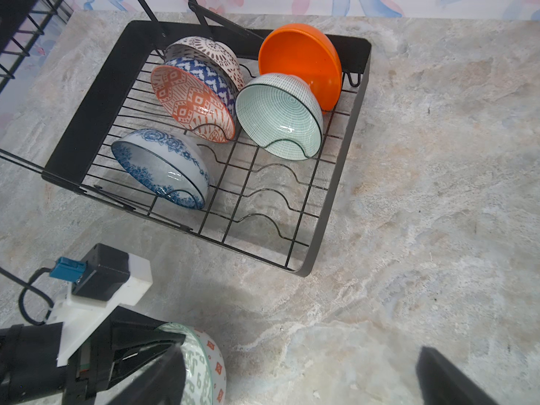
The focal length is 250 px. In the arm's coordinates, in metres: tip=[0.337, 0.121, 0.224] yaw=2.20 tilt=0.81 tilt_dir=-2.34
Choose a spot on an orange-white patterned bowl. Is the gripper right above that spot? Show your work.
Orange-white patterned bowl: pixel (192, 103)
Going straight down, the gripper lands at: (331, 326)
Offset right in the picture ~ -0.194 m
Offset up in the picture ~ 0.299 m
Picture right, in the arm's axes = (cos(yaw), sin(yaw)) = (cos(2.20), sin(2.20)) = (-0.589, 0.808)
Picture up, in the arm's axes = (-sin(yaw), cos(yaw)) = (-0.808, -0.589)
Move = offset right * picture right + offset up * picture up = -0.194 * (-0.589, 0.808) + 0.299 * (-0.808, -0.589) = (-0.127, -0.333) m
Goal = tip + move = (0.337, 0.121) + (-0.127, -0.333) = (0.210, -0.212) m
Distance to move = sqrt((-0.127)**2 + (-0.333)**2) = 0.356 m
Lined up (within 0.02 m)? 0.356 >= 0.02, so no
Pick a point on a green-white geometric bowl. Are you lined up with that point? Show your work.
Green-white geometric bowl: pixel (280, 116)
Going straight down, the gripper lands at: (331, 326)
Offset right in the picture ~ -0.052 m
Offset up in the picture ~ 0.243 m
Picture right, in the arm's axes = (cos(yaw), sin(yaw)) = (cos(2.20), sin(2.20)) = (-0.589, 0.808)
Picture up, in the arm's axes = (-sin(yaw), cos(yaw)) = (-0.808, -0.589)
Move = offset right * picture right + offset up * picture up = -0.052 * (-0.589, 0.808) + 0.243 * (-0.808, -0.589) = (-0.166, -0.185) m
Goal = tip + move = (0.337, 0.121) + (-0.166, -0.185) = (0.171, -0.064) m
Distance to move = sqrt((-0.166)**2 + (-0.185)**2) = 0.249 m
Lined up (within 0.02 m)? 0.249 >= 0.02, so no
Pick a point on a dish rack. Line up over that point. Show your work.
Dish rack: pixel (265, 213)
Going straight down, the gripper lands at: (331, 326)
Offset right in the picture ~ -0.085 m
Offset up in the picture ~ 0.138 m
Picture right, in the arm's axes = (cos(yaw), sin(yaw)) = (cos(2.20), sin(2.20)) = (-0.589, 0.808)
Picture up, in the arm's axes = (-sin(yaw), cos(yaw)) = (-0.808, -0.589)
Move = offset right * picture right + offset up * picture up = -0.085 * (-0.589, 0.808) + 0.138 * (-0.808, -0.589) = (-0.061, -0.150) m
Goal = tip + move = (0.337, 0.121) + (-0.061, -0.150) = (0.276, -0.029) m
Distance to move = sqrt((-0.061)**2 + (-0.150)**2) = 0.162 m
Lined up before the move (within 0.02 m)? 0.162 >= 0.02, so no
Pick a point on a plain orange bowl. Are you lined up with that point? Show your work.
Plain orange bowl: pixel (297, 51)
Going straight down, the gripper lands at: (331, 326)
Offset right in the picture ~ -0.021 m
Offset up in the picture ~ 0.295 m
Picture right, in the arm's axes = (cos(yaw), sin(yaw)) = (cos(2.20), sin(2.20)) = (-0.589, 0.808)
Picture up, in the arm's axes = (-sin(yaw), cos(yaw)) = (-0.808, -0.589)
Move = offset right * picture right + offset up * picture up = -0.021 * (-0.589, 0.808) + 0.295 * (-0.808, -0.589) = (-0.226, -0.191) m
Goal = tip + move = (0.337, 0.121) + (-0.226, -0.191) = (0.111, -0.070) m
Distance to move = sqrt((-0.226)**2 + (-0.191)**2) = 0.296 m
Lined up (within 0.02 m)? 0.296 >= 0.02, so no
